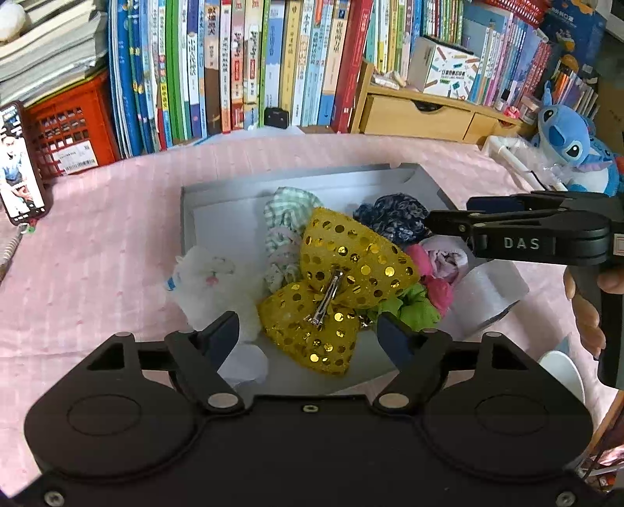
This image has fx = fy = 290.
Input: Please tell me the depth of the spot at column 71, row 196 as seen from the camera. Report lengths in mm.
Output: 285
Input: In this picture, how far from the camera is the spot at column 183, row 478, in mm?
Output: 35
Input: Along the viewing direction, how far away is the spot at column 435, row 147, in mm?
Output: 468
